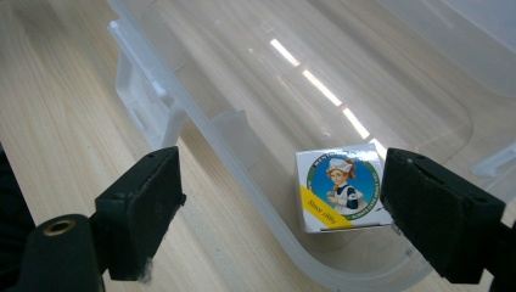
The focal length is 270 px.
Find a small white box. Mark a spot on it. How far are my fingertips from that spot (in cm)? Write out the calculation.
Where the fingertips would meet: pixel (278, 161), depth ≈ 11.2 cm
Small white box: pixel (338, 172), depth ≈ 14.4 cm
Ahead = object depth - fingertip depth = 14.4 - 11.2 = 3.2 cm
Right of the fingertips ≈ 3.6 cm
Down from the fingertips ≈ 0.8 cm
Straight-line distance = sqrt(ahead^2 + right^2 + down^2) = sqrt(3.2^2 + 3.6^2 + 0.8^2) = 4.9 cm
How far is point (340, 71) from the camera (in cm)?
23.9
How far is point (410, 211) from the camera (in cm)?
8.0
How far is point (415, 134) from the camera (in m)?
0.215
